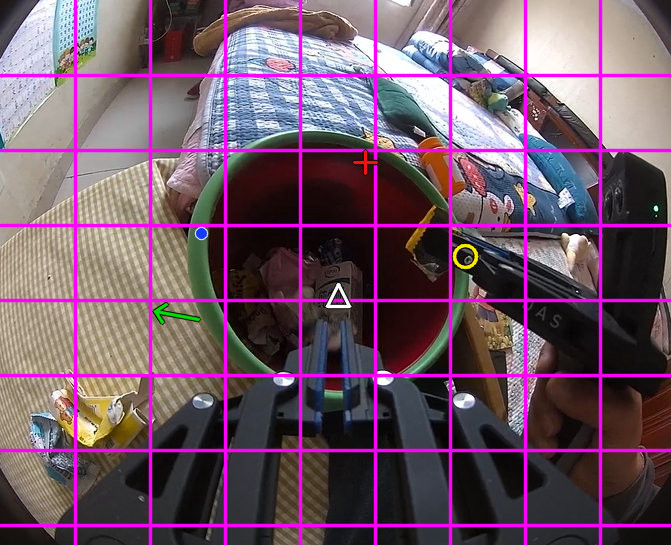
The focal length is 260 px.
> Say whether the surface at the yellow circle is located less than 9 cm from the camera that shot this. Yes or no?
No.
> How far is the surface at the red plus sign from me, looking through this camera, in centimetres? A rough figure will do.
26 cm.
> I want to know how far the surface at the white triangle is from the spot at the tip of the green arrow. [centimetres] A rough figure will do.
21 cm.
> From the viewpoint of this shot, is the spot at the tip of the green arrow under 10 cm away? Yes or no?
No.
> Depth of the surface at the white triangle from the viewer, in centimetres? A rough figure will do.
32 cm.
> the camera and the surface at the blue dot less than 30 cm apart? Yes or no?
Yes.
